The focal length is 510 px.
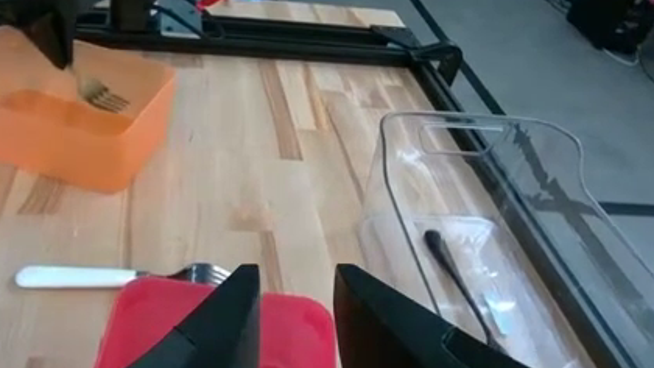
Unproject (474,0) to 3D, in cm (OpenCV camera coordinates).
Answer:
(96.0, -121.2, 354.6)

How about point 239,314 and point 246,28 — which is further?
point 246,28

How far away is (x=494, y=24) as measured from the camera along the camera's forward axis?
3.293m

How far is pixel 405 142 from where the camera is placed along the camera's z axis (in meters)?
0.568

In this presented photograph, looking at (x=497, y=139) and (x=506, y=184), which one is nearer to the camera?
(x=497, y=139)

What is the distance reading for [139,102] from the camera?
48.4 cm

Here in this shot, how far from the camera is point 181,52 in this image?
62.1cm

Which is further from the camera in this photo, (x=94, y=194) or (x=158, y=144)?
(x=158, y=144)

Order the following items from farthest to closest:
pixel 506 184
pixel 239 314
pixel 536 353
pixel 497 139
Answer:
pixel 506 184 > pixel 497 139 > pixel 536 353 > pixel 239 314

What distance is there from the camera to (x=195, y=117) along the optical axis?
52.6 cm

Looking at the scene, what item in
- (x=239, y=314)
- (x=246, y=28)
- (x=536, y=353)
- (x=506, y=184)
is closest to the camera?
(x=239, y=314)

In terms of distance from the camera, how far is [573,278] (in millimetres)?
446

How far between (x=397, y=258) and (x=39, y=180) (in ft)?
1.033

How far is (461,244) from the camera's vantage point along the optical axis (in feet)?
1.533

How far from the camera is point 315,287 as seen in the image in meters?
0.393

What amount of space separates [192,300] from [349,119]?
0.335 metres

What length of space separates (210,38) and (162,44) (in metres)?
0.061

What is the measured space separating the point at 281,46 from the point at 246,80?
0.084 m

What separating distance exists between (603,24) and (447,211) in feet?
10.812

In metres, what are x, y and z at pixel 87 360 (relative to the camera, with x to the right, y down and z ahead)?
(-0.154, 0.114, 0.305)

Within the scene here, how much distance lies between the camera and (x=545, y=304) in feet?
1.423

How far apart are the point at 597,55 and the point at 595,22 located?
259 millimetres

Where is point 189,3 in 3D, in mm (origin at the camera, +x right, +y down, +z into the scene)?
(-175, -228, 631)
